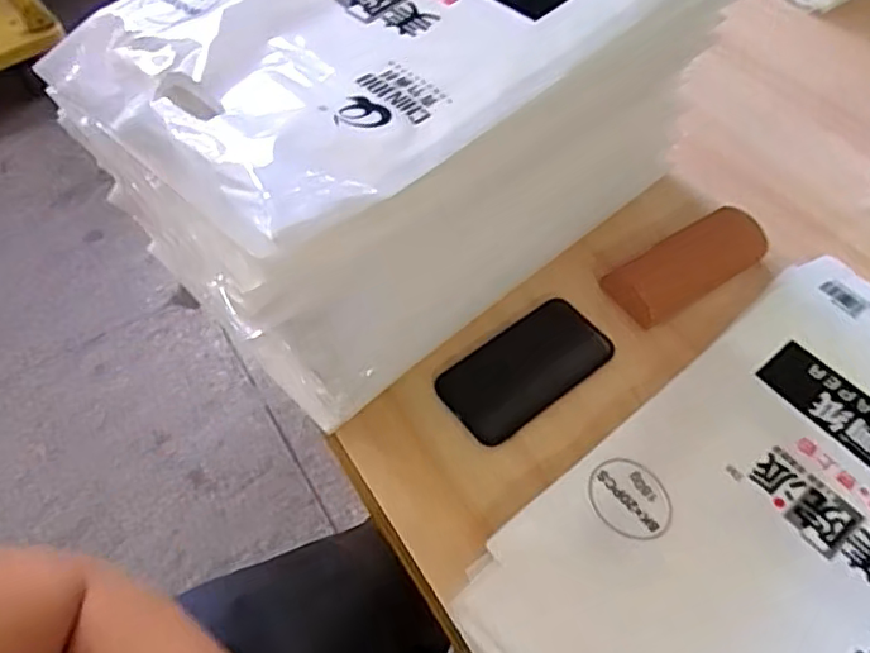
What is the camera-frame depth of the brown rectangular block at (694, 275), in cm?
68.4
